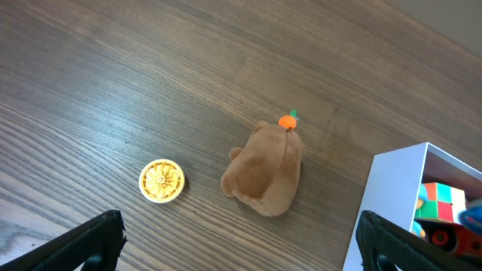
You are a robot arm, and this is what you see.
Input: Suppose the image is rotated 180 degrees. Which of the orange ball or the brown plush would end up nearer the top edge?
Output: The brown plush
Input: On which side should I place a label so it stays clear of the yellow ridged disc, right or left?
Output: Right
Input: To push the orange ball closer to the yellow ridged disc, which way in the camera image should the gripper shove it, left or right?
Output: Left
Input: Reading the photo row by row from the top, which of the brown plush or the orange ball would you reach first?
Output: The orange ball
